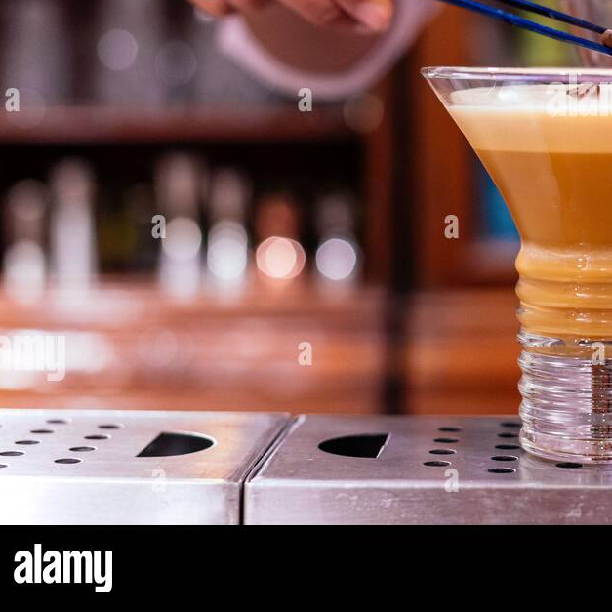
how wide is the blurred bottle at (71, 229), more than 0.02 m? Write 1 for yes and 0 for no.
1
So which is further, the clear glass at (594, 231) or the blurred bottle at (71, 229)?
blurred bottle
